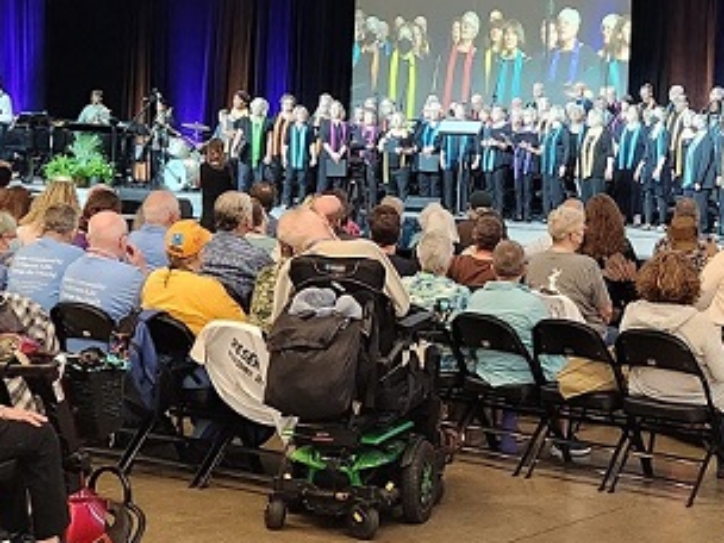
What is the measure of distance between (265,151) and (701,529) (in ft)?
48.4

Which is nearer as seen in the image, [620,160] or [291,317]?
[291,317]

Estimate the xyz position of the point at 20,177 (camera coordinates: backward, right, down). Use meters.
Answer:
(-21.86, -4.43, -1.22)

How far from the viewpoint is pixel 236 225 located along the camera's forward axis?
7418 millimetres

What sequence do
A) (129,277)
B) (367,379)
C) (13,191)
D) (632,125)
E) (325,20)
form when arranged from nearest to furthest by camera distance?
1. (367,379)
2. (129,277)
3. (13,191)
4. (632,125)
5. (325,20)

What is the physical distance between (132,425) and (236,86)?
656 inches

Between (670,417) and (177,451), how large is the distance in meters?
2.22

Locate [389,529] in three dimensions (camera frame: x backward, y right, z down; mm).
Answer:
(-6093, 101, 959)

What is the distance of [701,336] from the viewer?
6584mm

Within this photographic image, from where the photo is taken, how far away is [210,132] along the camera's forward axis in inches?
928

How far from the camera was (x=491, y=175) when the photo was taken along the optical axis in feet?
62.0

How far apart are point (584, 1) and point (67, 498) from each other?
51.2ft

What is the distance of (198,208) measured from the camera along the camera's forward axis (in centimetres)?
1961

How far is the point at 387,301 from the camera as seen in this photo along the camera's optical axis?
19.7ft

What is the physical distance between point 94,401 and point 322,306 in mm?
898

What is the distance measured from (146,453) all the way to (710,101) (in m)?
11.8

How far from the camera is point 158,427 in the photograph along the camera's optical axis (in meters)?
7.22

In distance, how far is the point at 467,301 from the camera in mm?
7340

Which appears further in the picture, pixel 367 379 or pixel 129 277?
pixel 129 277

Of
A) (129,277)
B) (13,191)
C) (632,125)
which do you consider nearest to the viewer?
(129,277)

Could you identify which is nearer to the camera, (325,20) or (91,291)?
(91,291)

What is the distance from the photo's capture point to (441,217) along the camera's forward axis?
8739 millimetres

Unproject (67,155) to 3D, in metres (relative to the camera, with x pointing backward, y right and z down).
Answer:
(-20.50, -3.58, -1.41)
